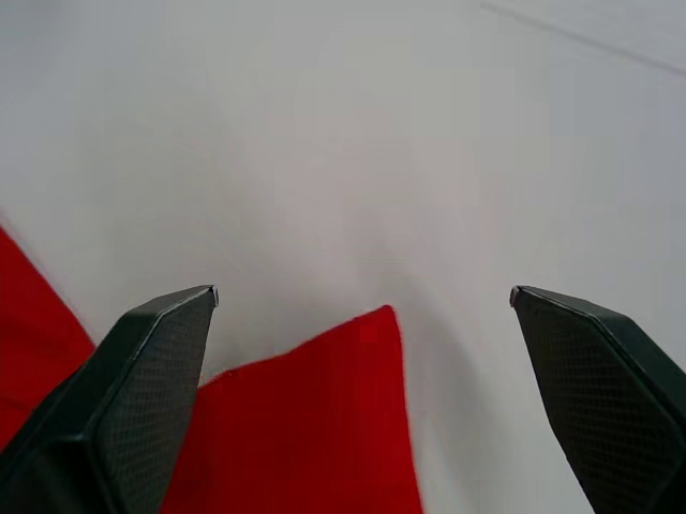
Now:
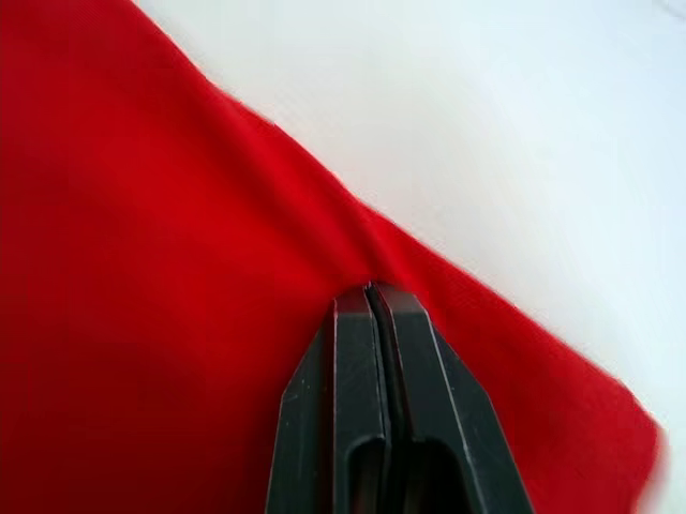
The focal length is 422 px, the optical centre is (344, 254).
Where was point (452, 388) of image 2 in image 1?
on the gripper
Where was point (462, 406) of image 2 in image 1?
on the gripper
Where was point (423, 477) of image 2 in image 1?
on the gripper
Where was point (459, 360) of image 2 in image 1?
on the gripper
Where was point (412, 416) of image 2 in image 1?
on the gripper
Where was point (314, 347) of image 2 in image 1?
on the gripper
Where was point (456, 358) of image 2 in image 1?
on the gripper
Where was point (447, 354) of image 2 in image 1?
on the gripper
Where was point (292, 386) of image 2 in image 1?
on the gripper
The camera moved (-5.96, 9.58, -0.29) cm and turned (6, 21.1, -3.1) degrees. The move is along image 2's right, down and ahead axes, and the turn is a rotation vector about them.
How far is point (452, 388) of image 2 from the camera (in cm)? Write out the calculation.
Match in image 1: it moves with the camera, so can't triangulate
Depth by eye ≈ 6.0 cm
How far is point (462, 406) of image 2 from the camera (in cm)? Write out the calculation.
Match in image 1: it moves with the camera, so can't triangulate
Depth by eye ≈ 5.8 cm
